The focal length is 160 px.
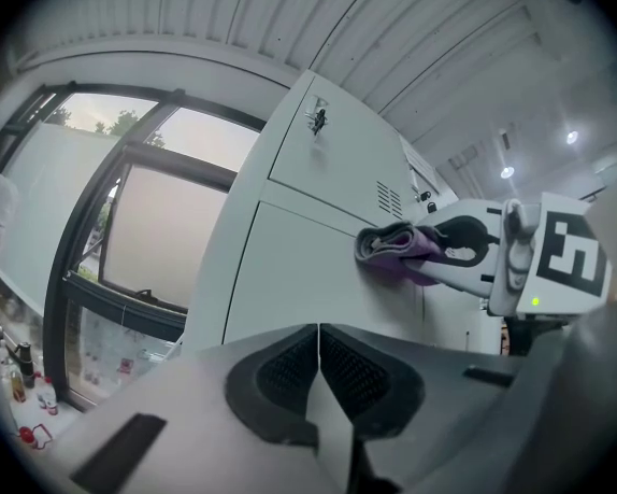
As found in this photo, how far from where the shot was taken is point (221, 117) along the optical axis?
1.016 metres

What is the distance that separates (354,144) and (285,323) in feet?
1.025

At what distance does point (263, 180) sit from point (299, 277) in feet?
0.353

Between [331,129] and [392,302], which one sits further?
[331,129]

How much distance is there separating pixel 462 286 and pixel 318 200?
179mm

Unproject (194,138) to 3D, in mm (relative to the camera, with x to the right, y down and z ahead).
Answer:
(-833, -773, 900)

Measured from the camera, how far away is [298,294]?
0.147 metres

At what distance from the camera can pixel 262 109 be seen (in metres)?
1.039

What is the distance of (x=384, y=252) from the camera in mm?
155

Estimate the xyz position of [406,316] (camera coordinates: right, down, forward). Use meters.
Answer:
(0.146, 0.106, 0.210)

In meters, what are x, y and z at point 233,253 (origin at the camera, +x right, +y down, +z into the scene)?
(-0.063, 0.006, 0.131)

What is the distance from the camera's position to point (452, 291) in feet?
1.040

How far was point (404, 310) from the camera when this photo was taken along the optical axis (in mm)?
210

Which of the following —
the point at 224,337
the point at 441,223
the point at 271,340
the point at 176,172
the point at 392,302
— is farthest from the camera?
the point at 176,172

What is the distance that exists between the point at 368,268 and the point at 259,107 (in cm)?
148.7

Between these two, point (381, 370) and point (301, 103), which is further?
point (301, 103)

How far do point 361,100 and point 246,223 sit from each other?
1.665 m

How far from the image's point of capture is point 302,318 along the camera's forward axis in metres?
0.143

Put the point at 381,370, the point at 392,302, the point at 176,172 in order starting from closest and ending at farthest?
the point at 381,370 → the point at 392,302 → the point at 176,172

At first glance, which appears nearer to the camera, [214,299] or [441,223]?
[214,299]

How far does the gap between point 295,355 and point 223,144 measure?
4.451 feet

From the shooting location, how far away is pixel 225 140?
100.2cm

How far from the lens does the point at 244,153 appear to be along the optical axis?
1.039m
